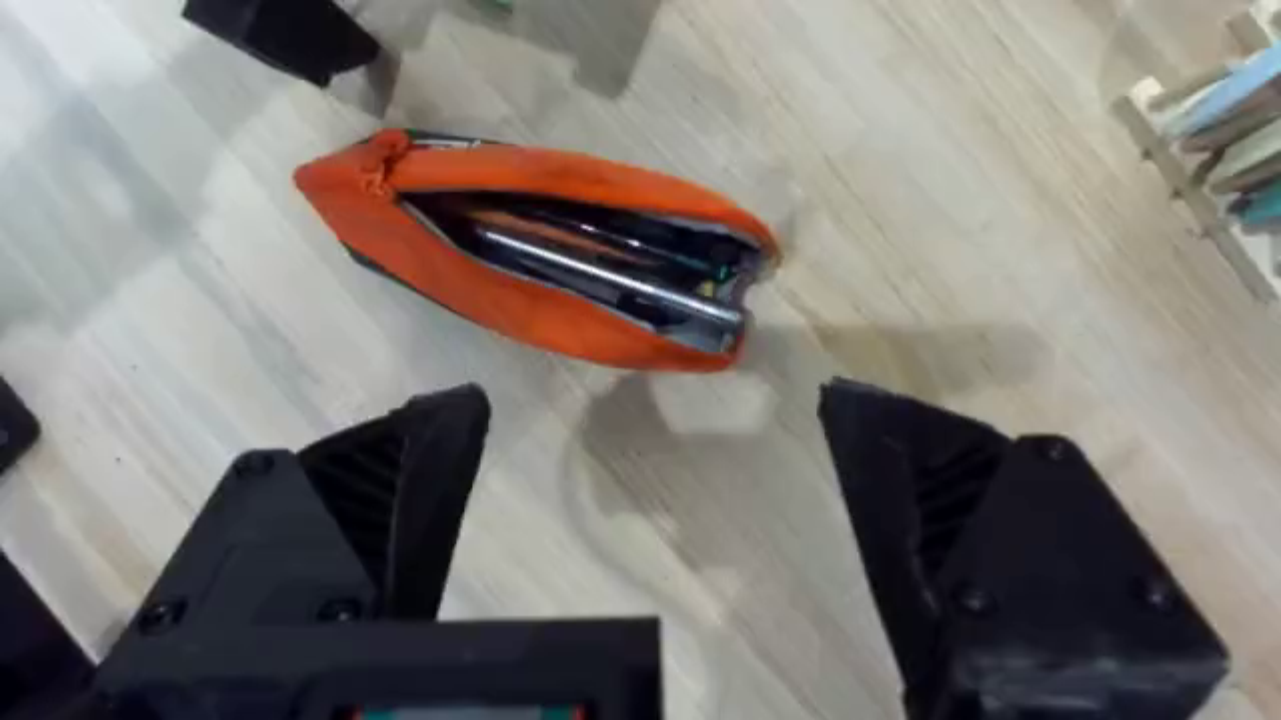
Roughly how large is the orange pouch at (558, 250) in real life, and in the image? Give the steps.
True size ≈ 22.1 cm
Edges: (298, 187), (743, 295)
Size in the image = sqrt((743 - 298)^2 + (295 - 187)^2) = 458 px
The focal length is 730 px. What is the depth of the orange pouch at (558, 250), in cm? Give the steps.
Depth = focal length * true size / size in the image = 730 * 22.1 / 458 = 35.2 cm
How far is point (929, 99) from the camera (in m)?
0.38
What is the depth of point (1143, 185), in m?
0.37
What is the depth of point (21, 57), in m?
0.43
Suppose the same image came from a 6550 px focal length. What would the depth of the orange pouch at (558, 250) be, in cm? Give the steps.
Depth = focal length * true size / size in the image = 6550 * 22.1 / 458 = 316.1 cm
